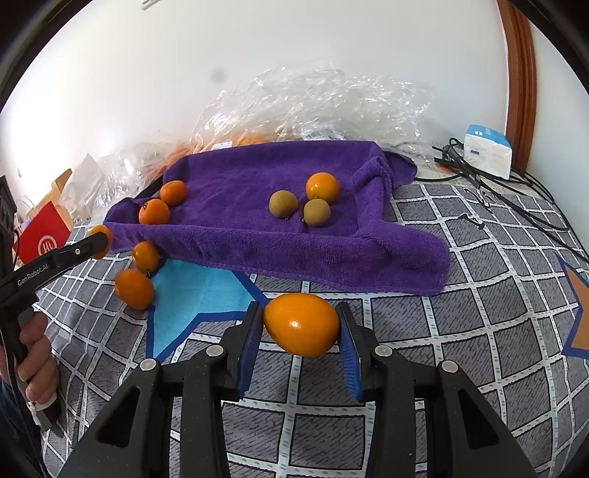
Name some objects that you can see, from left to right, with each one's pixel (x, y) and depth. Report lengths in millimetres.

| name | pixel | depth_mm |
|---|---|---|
| purple towel | [224, 220] | 231 |
| brown round fruit | [283, 204] | 207 |
| clear plastic bag | [315, 100] | 337 |
| brown round fruit | [317, 211] | 192 |
| black cable | [451, 159] | 276 |

